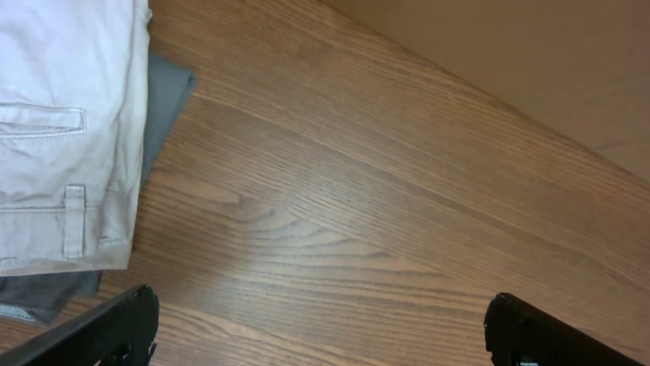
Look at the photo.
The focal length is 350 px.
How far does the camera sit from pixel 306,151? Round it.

16 in

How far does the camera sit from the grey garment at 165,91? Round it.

13 in

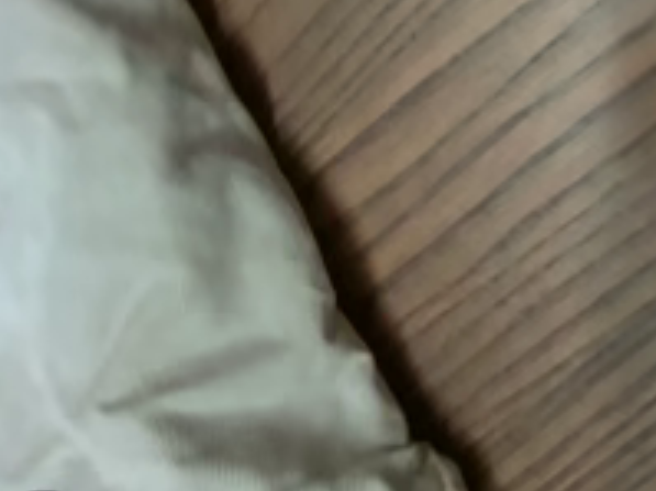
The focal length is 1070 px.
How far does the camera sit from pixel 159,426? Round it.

11 in

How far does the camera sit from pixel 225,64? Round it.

10 in

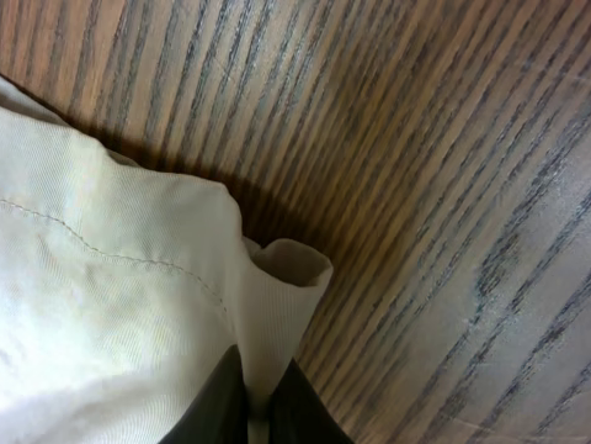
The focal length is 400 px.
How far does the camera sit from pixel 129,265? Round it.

4 in

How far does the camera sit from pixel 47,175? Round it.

4 in

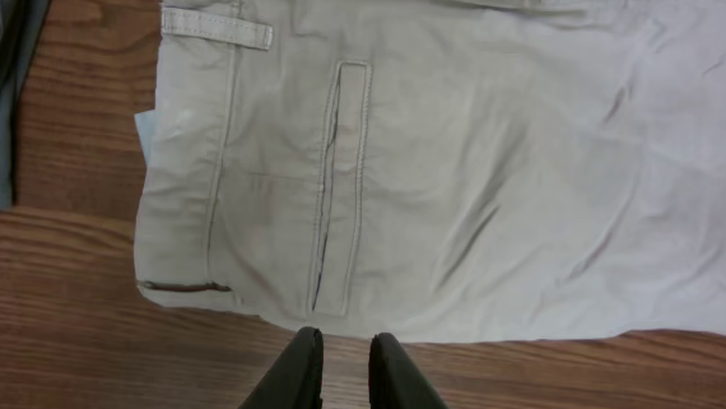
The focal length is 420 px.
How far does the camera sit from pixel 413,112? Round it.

10 in

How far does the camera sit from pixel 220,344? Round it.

10 in

